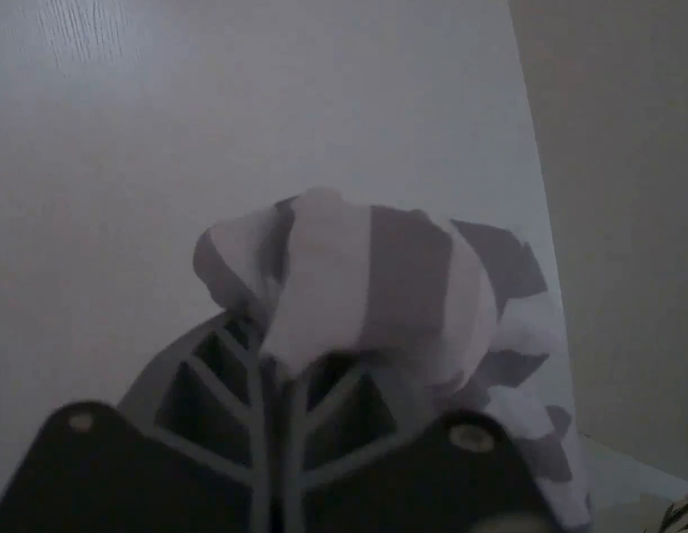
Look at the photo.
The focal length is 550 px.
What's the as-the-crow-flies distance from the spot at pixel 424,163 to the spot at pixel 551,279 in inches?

9.5 inches

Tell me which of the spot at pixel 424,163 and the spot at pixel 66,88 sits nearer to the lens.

the spot at pixel 66,88

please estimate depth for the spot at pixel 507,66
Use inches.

25.7 inches

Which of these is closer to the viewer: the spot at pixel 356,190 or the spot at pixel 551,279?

the spot at pixel 356,190

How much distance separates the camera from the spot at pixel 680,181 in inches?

21.3 inches

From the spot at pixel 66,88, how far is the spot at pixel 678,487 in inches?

30.6 inches

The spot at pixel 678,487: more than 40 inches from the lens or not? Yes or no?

no

